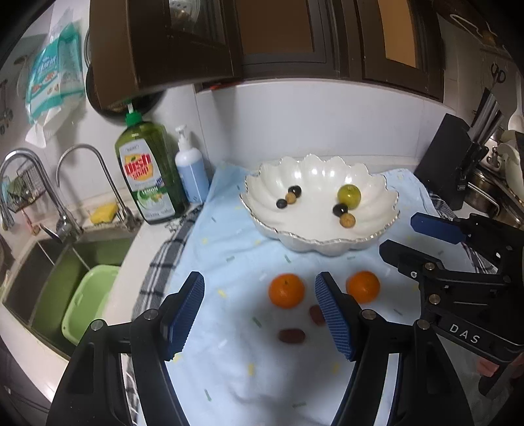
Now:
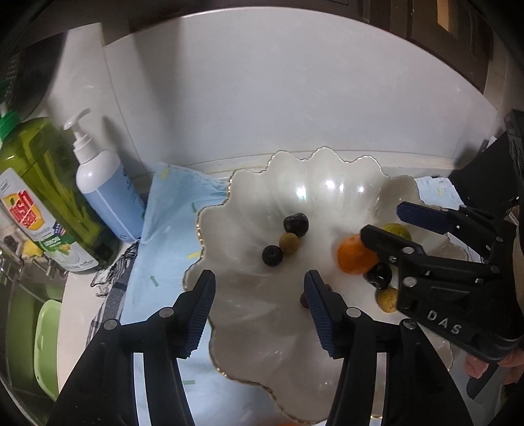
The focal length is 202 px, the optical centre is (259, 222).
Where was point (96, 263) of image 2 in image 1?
[173, 212]
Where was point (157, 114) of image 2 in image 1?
[222, 134]
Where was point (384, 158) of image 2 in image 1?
[353, 159]
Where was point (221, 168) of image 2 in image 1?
[254, 167]
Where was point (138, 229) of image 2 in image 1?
[204, 195]
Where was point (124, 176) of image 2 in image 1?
[203, 163]
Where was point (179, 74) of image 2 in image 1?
[235, 115]
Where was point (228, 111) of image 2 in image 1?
[259, 135]
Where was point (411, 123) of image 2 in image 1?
[368, 134]
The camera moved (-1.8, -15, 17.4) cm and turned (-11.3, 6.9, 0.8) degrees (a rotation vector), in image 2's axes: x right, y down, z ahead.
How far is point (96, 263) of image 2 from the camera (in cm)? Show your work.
In image 1: (173, 212)
Lens distortion: too large to triangulate
Depth ≈ 19.8 cm
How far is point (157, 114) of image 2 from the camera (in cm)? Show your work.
In image 1: (222, 134)
Lens distortion: too large to triangulate
Depth ≈ 17.9 cm
